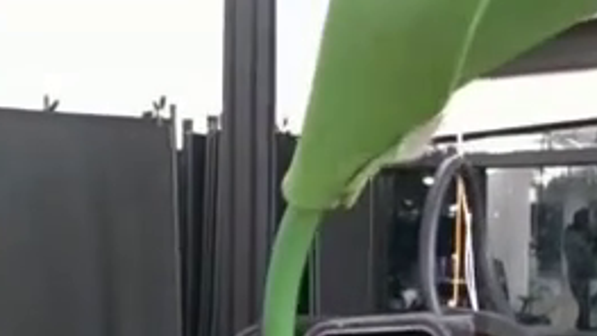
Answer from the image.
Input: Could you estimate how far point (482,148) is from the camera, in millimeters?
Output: That's 3567mm.
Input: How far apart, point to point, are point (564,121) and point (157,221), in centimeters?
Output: That's roughly 186.9cm.
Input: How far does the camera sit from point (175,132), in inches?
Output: Estimated at 107.0in.
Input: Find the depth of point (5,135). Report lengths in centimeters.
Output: Estimated at 226.5cm.
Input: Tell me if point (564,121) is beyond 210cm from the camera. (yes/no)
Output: yes
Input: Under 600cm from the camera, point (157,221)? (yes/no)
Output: yes
